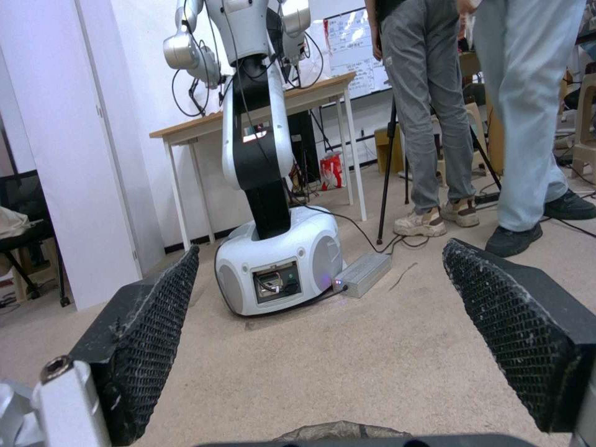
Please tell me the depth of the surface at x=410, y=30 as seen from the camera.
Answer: 115.6 cm.
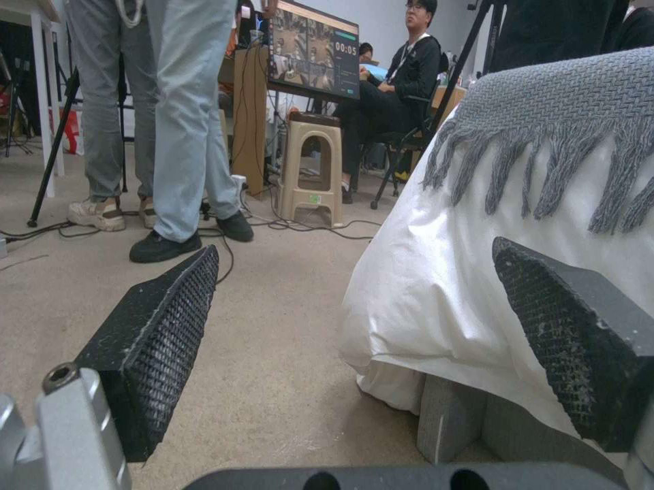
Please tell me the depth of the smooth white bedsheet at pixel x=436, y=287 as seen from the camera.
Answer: 48.9 cm.
